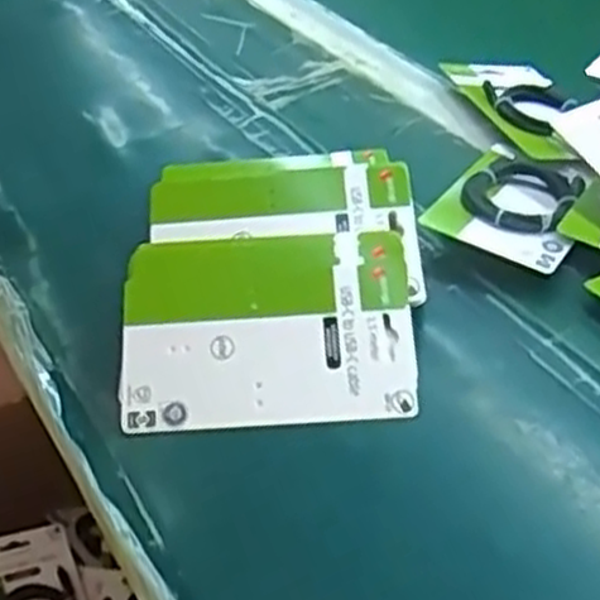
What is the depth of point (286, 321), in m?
0.598
